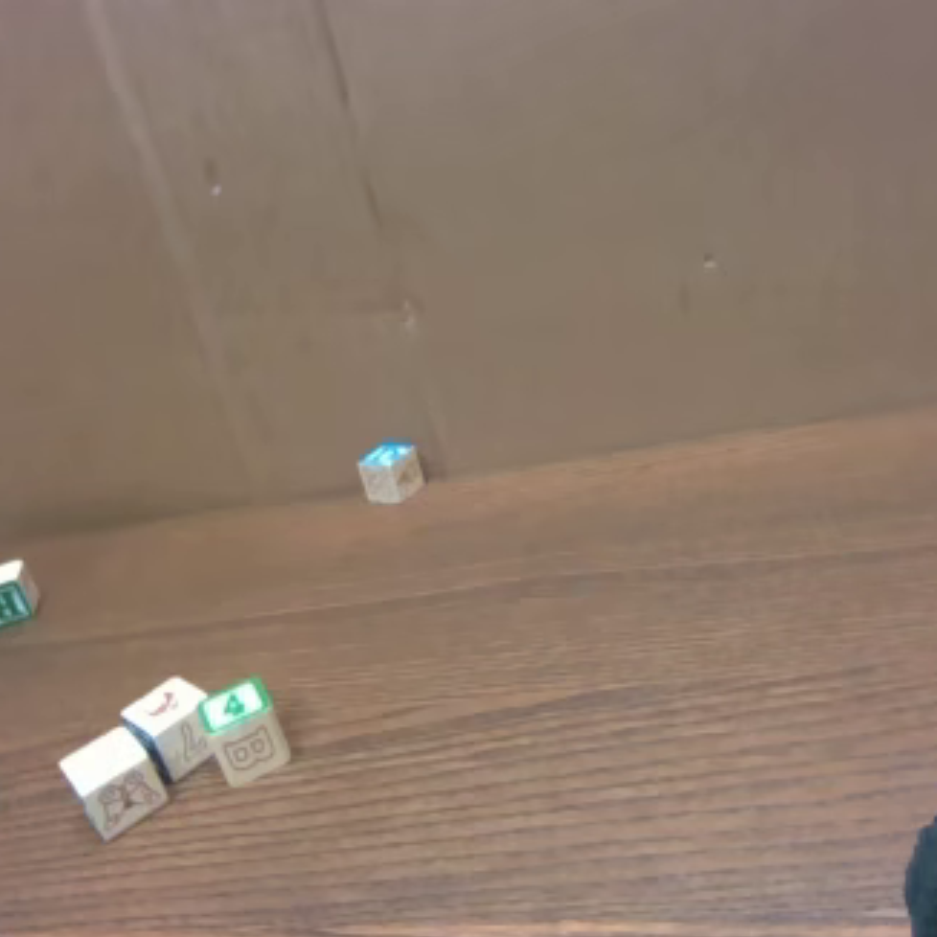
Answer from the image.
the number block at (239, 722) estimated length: 0.040 m
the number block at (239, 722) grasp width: 0.028 m
